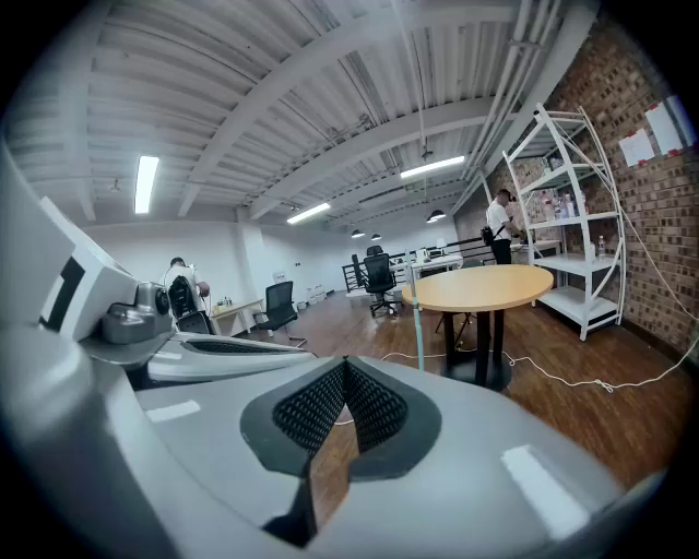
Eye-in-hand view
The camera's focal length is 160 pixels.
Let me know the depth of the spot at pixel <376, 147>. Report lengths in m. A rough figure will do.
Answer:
Approximately 2.09 m.
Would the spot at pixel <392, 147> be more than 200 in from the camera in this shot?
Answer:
No.
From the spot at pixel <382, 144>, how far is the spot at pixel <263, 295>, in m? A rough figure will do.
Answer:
Approximately 3.92 m.
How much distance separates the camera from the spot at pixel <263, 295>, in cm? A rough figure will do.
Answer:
Approximately 374 cm.
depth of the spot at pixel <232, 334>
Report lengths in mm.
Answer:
Approximately 2990 mm.
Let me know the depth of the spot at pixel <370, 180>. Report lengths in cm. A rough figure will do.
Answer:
Approximately 388 cm.
